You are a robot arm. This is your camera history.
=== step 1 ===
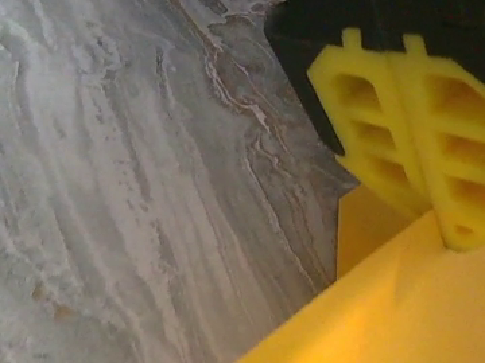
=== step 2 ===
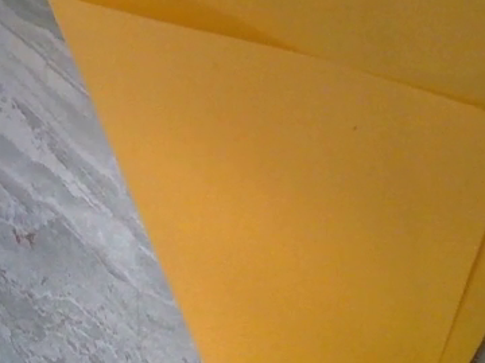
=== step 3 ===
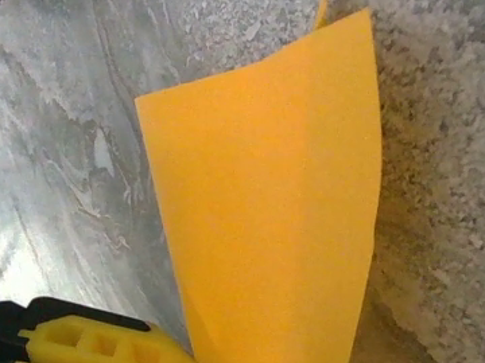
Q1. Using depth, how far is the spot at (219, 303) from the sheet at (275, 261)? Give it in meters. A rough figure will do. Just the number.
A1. 0.03

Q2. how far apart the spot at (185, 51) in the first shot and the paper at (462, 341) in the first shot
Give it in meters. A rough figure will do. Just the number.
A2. 0.12

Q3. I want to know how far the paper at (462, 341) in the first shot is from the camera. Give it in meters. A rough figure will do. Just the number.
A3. 0.12

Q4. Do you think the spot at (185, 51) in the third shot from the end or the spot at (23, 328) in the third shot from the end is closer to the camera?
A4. spot at (23, 328) in the third shot from the end

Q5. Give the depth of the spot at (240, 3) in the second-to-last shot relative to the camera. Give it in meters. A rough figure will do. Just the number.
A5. 0.08

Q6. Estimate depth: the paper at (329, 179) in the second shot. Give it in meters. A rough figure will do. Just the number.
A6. 0.07

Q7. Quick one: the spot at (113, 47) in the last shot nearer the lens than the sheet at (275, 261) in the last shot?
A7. no

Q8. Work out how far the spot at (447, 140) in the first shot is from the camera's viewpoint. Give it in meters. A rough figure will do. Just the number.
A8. 0.09

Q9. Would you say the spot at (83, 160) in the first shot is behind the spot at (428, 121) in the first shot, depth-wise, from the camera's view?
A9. yes

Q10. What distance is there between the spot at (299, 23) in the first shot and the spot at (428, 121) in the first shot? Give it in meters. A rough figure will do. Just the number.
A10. 0.03

